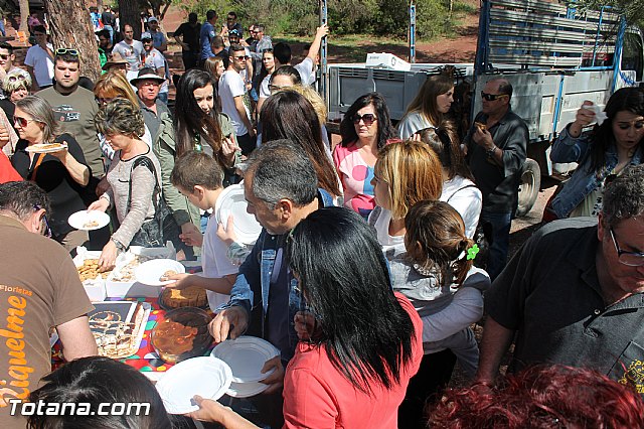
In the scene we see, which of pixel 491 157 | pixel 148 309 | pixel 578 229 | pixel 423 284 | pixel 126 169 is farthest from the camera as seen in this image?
pixel 491 157

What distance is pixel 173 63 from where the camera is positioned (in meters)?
20.0

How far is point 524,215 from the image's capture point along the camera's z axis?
6488 mm

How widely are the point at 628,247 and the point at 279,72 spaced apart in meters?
3.99

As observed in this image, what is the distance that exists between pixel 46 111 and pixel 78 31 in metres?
3.93

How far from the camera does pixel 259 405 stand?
2131 mm

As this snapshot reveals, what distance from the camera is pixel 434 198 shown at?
8.46ft

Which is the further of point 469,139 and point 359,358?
point 469,139

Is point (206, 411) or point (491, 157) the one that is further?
point (491, 157)

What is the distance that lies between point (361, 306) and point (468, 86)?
494 cm

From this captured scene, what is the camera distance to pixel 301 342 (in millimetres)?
1558

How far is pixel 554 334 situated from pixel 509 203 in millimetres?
2573

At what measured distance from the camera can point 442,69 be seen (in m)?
5.73

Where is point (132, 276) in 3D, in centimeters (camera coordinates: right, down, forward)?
(-120, 39, 288)

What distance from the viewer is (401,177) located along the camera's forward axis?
8.23 ft

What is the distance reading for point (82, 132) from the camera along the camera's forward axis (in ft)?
15.3

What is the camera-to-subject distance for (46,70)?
769 cm

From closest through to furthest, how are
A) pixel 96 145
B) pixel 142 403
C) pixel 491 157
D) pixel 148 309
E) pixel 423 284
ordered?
1. pixel 142 403
2. pixel 423 284
3. pixel 148 309
4. pixel 491 157
5. pixel 96 145

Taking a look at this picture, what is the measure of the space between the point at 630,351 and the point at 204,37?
13172 mm

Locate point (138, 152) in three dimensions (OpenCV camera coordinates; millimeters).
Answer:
(-1334, -450, 3309)

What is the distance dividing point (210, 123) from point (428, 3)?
81.2 ft

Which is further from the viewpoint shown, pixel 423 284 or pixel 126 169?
pixel 126 169

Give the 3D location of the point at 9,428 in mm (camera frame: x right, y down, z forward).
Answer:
(-1125, 770, 1641)
